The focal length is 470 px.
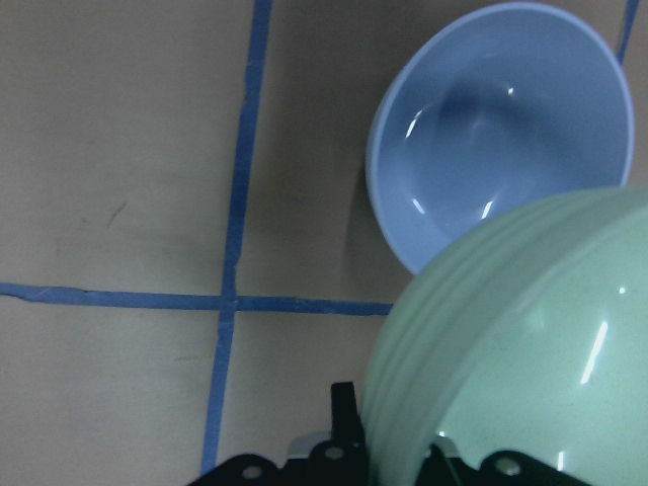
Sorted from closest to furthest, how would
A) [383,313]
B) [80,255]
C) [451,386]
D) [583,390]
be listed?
[451,386], [583,390], [80,255], [383,313]

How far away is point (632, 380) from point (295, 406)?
202mm

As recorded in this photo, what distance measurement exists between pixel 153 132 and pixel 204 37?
0.183ft

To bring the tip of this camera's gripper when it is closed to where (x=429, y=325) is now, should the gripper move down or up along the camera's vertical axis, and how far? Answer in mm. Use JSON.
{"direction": "up", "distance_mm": 37}

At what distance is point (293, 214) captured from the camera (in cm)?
27.7

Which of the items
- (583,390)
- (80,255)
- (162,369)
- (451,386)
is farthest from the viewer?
(162,369)

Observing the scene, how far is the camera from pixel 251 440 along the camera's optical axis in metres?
0.308

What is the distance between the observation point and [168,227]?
0.262 meters

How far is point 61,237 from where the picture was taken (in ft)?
0.823

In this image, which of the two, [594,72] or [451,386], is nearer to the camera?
[451,386]

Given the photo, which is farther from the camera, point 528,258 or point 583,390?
point 583,390

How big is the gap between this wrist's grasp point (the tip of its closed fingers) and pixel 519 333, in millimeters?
60

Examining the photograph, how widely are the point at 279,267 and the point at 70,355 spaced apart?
0.422 ft

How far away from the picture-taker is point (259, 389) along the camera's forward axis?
0.983ft

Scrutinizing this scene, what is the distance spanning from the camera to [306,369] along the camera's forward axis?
0.305m

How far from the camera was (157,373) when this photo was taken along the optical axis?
28.1 centimetres

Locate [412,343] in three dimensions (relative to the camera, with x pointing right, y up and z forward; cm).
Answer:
(2.2, -2.5, 12.0)

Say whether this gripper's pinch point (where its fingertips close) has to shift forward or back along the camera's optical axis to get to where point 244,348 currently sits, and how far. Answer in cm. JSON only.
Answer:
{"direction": "forward", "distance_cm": 13.0}

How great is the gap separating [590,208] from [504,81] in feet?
0.613

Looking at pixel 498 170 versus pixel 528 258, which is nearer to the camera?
pixel 528 258

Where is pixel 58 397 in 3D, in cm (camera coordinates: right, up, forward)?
(-15.5, -8.8, 27.0)

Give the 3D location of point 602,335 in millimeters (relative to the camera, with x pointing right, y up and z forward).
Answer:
(98, -32, 166)

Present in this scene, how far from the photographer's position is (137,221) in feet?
0.846

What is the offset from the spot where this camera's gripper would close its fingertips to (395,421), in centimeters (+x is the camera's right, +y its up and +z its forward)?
(0.4, 1.5, -4.8)

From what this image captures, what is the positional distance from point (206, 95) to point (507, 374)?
0.199m

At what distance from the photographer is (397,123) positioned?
27.3 cm

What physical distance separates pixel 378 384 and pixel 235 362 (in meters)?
0.184
